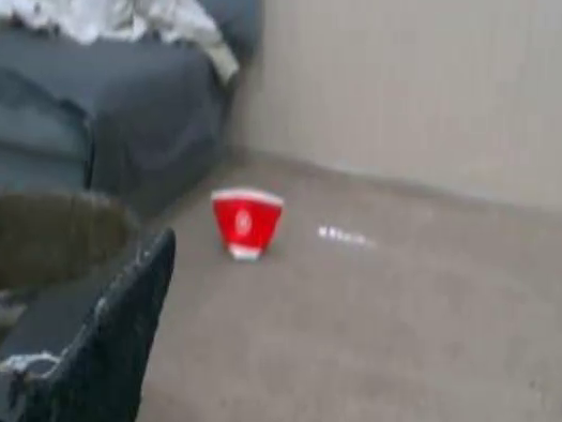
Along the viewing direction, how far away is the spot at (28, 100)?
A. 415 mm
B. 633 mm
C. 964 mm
C.
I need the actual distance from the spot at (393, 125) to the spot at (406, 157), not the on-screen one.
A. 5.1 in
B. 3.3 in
B.
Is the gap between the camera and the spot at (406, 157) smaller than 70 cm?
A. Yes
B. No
B.
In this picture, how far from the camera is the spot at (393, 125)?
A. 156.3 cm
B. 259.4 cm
A.
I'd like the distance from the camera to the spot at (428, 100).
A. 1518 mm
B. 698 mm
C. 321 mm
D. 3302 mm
A.
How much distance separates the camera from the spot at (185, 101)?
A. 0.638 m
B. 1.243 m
B.
